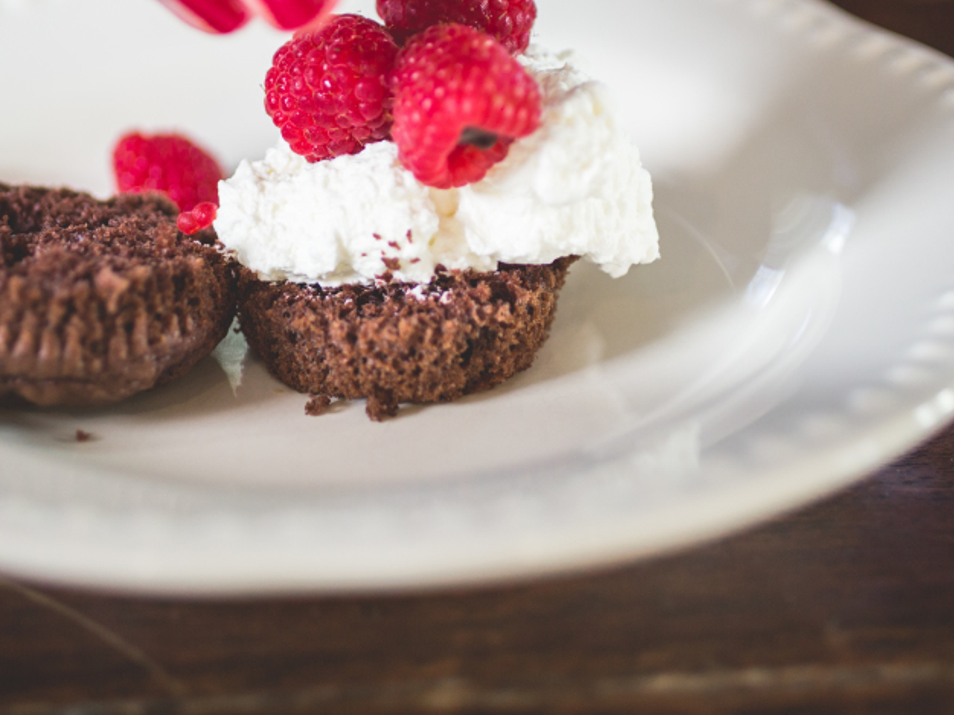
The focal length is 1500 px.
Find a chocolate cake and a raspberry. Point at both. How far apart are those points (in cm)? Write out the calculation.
Chocolate cake: at (38, 290), depth: about 20.5 cm
Raspberry: at (459, 104), depth: about 19.9 cm
Offset across the image: about 6.2 cm
Depth offset = 20.5 - 19.9 = 0.6 cm
Total distance = sqrt(offset across the image^2 + depth offset^2) = sqrt(6.2^2 + 0.6^2) = 6.2 cm
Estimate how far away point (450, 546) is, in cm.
16.4
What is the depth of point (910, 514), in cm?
19.4
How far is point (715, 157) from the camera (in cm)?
26.9
